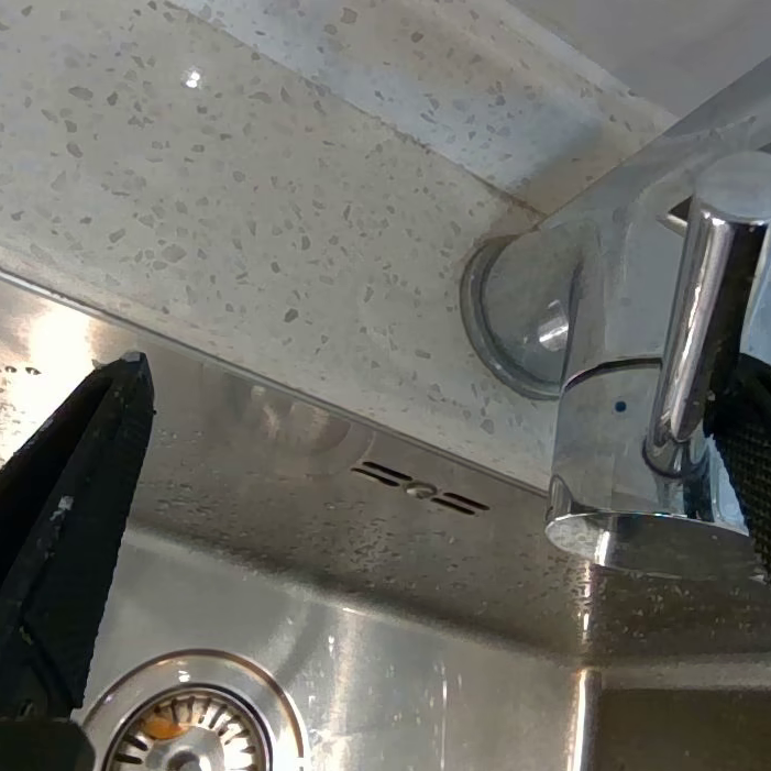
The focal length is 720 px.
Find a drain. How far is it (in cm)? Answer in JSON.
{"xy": [191, 724], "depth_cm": 36.6}
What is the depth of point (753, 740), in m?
0.354
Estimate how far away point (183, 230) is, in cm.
18.5
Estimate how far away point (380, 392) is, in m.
0.199
